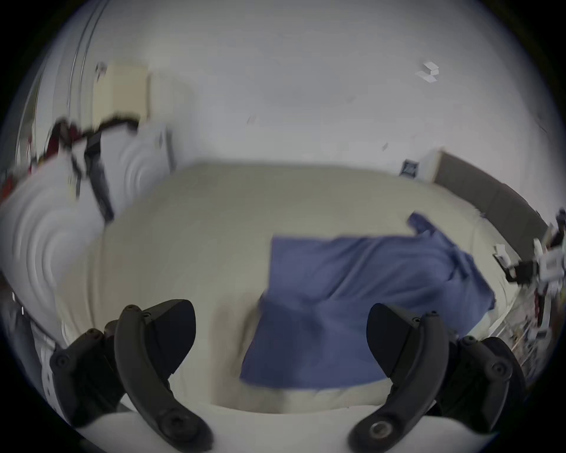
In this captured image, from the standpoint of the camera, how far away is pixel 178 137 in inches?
38.06

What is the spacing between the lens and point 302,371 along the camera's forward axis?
0.570 ft

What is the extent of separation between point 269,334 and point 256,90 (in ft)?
3.97

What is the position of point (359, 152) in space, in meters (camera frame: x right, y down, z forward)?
(0.556, -0.541, 1.061)

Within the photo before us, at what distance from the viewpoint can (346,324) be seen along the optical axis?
0.23m

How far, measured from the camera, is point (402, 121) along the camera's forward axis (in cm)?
88.7

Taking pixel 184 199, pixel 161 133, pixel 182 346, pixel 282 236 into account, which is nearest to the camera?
pixel 182 346

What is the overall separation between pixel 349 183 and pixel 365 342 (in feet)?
2.44

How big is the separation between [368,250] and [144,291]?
0.52m

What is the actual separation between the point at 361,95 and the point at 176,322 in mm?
1341

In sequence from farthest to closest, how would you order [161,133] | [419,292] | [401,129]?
[401,129] > [161,133] > [419,292]

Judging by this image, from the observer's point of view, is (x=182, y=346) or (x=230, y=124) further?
(x=230, y=124)

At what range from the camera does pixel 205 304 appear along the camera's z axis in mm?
259

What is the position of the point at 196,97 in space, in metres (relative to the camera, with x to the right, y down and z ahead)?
(-0.592, -0.886, 0.817)

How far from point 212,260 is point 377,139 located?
1286mm

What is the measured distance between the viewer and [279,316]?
0.819 feet

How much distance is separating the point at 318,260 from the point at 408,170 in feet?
4.48

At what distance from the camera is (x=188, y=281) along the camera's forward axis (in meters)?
0.29

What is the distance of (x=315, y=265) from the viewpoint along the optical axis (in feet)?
1.11

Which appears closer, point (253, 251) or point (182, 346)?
point (182, 346)

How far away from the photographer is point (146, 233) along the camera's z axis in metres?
0.41

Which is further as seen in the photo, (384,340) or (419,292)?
(419,292)

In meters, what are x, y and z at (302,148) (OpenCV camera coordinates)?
(0.127, -0.538, 1.055)
